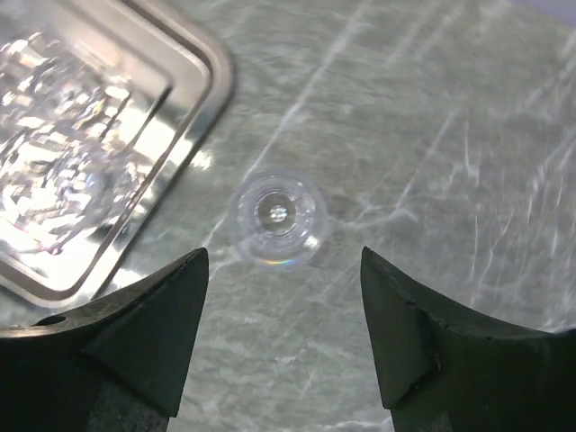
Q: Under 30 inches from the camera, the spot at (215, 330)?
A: Yep
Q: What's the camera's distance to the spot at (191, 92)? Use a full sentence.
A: From the lens, the spot at (191, 92) is about 11.1 inches away.
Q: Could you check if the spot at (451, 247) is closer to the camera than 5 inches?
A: Nope
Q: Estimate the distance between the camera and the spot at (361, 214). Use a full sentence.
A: The distance from the camera to the spot at (361, 214) is 11.7 inches.
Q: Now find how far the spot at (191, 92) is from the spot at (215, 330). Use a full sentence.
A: The spot at (215, 330) and the spot at (191, 92) sit about 7.8 inches from each other.
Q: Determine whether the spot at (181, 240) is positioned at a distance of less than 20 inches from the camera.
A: Yep
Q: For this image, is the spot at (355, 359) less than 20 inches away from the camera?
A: Yep
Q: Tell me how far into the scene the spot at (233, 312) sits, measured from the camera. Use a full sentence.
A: In camera coordinates, the spot at (233, 312) has a depth of 11.8 inches.
